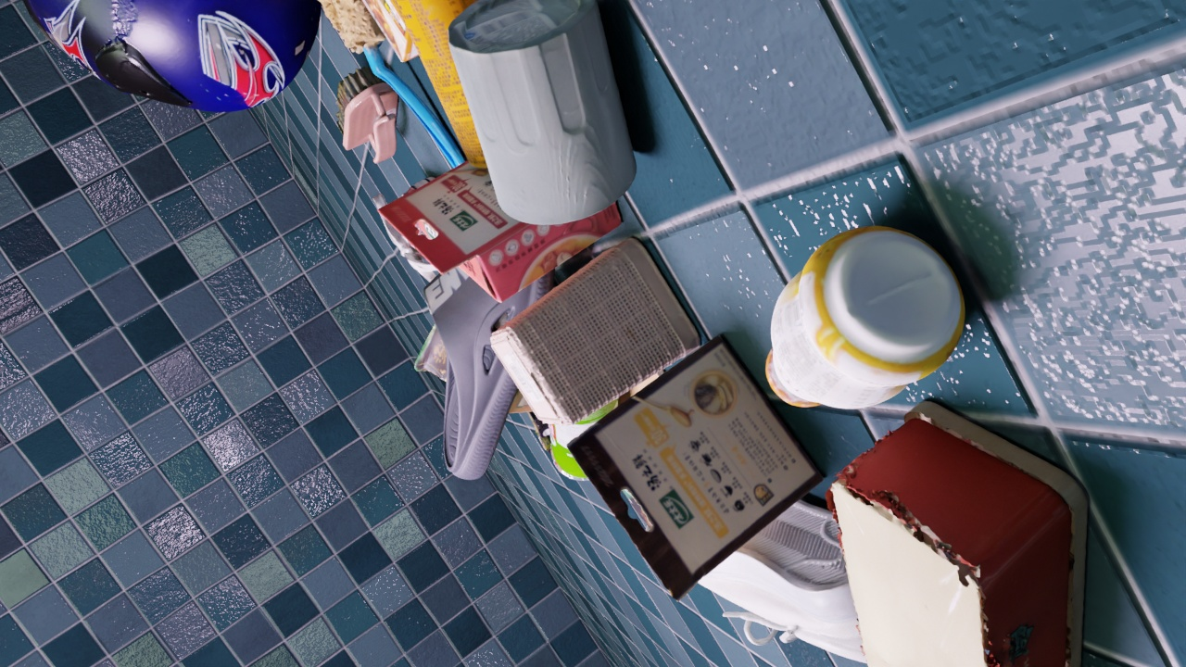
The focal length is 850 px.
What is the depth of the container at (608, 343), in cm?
59.5
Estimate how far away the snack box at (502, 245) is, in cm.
58.5
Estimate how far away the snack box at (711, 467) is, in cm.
53.2
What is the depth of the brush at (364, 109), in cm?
91.5
